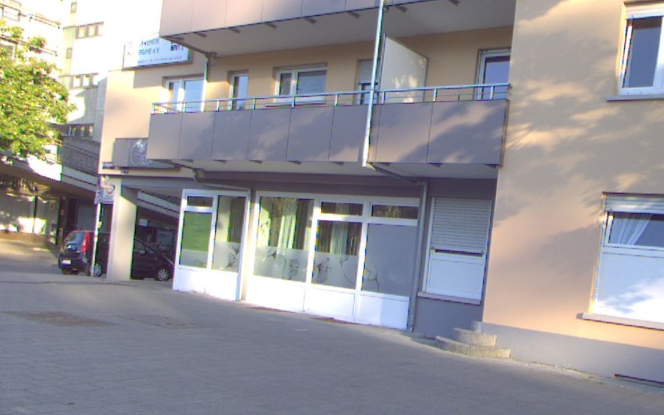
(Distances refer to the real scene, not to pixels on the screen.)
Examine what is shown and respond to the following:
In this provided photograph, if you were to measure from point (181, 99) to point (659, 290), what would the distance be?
14070 mm

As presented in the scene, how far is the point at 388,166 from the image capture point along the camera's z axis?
546 inches

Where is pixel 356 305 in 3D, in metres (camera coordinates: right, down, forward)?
(0.54, 2.00, 15.84)

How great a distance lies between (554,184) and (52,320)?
7.94m

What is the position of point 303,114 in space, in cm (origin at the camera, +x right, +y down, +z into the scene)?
(-50, -173, 1502)

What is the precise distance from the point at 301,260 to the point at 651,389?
30.2ft

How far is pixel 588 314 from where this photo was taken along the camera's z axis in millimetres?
10595

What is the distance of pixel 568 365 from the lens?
35.1ft

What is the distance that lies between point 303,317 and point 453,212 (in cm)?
407

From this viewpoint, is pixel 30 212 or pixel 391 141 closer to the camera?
pixel 391 141

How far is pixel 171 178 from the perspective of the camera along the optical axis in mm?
20299

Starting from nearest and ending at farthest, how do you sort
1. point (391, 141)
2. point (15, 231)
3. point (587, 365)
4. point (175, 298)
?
point (587, 365), point (391, 141), point (175, 298), point (15, 231)

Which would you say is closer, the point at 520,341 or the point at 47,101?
the point at 520,341

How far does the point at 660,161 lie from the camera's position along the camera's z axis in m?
10.2

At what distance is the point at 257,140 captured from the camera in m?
15.8

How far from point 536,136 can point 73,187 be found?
35.3 m

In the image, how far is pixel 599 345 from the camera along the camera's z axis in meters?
10.4

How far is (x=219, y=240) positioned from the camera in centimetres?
1933

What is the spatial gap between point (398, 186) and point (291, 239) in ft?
12.4

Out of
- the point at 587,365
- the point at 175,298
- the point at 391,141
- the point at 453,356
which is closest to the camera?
the point at 587,365

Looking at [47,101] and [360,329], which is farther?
[47,101]

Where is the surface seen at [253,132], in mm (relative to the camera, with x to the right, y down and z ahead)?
(-1540, -1449, 15928)

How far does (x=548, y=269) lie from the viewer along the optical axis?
11163 millimetres
